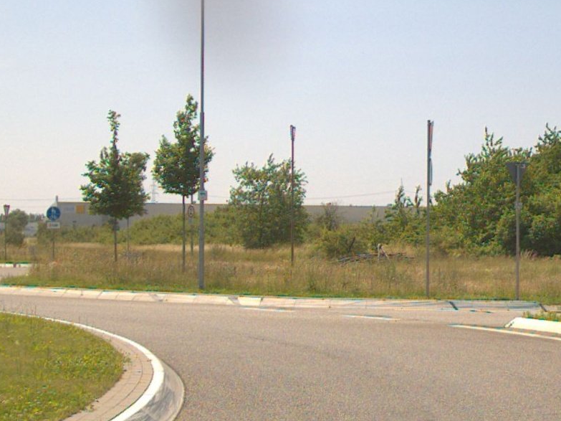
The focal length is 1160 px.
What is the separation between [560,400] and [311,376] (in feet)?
9.15

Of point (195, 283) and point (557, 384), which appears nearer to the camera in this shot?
point (557, 384)

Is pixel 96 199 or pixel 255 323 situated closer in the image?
pixel 255 323

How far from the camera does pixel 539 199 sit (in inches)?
2574

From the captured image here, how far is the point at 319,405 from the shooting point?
10334mm

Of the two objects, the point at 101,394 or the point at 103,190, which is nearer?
the point at 101,394

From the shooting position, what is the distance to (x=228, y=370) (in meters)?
12.7

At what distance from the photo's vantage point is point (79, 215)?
5155 cm

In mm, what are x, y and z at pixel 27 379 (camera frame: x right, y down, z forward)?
(-2103, 1356, 10054)

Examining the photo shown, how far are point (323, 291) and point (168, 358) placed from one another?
16713mm

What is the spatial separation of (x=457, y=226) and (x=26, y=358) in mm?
64166

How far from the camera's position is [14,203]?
2012 inches

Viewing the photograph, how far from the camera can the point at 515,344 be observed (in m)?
15.9

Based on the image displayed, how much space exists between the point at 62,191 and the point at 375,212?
30.6 m

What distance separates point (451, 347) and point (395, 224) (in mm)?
60577

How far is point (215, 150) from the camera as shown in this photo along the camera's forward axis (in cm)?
3589

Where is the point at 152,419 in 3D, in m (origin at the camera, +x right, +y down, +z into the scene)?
(-0.94, 1.48, 8.81)

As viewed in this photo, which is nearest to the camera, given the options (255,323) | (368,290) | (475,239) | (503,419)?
(503,419)

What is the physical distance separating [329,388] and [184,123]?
25.0m

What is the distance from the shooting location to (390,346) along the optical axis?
51.1 ft

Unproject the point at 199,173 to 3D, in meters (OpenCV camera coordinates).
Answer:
(-2.40, -1.04, 35.40)

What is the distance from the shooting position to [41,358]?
38.7 ft

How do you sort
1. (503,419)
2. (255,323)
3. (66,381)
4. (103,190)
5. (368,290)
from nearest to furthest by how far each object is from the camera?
(503,419), (66,381), (255,323), (368,290), (103,190)
